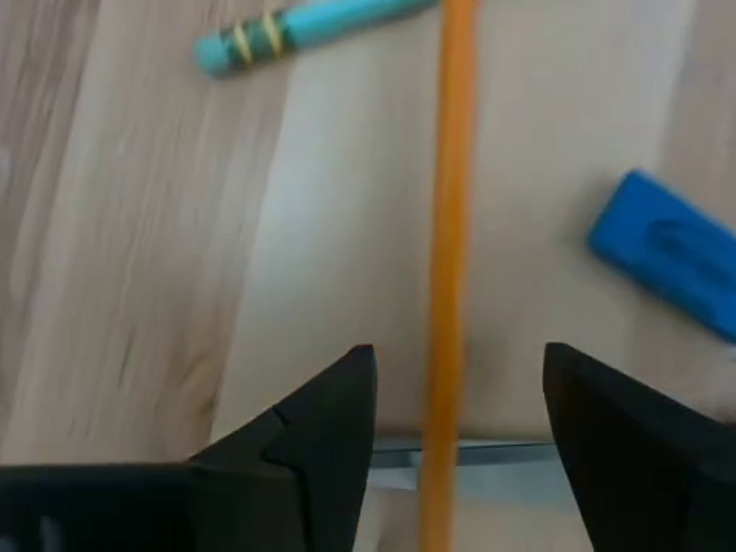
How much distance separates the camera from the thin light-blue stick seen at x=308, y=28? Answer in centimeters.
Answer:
11.1 centimeters
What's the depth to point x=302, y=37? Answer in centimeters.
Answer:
11.2 centimeters
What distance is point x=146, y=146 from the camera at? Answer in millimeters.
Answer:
116 millimeters
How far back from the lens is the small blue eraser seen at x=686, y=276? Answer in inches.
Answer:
4.3 inches
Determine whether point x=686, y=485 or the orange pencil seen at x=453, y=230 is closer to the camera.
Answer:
point x=686, y=485
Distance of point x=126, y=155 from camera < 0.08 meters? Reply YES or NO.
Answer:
NO
